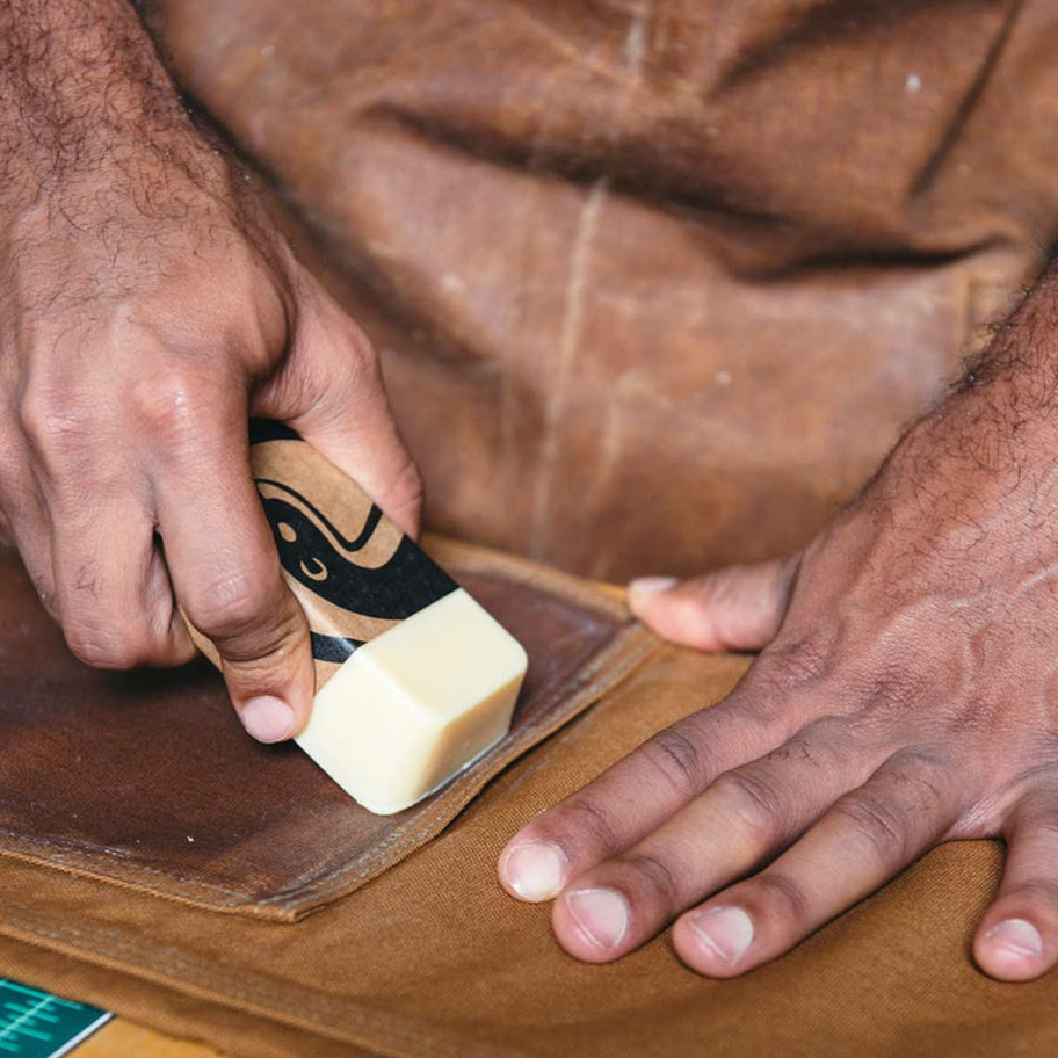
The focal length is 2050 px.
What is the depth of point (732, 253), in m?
0.539
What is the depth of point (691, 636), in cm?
49.9
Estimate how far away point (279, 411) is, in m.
0.445
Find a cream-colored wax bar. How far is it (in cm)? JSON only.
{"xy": [417, 703], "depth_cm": 40.6}
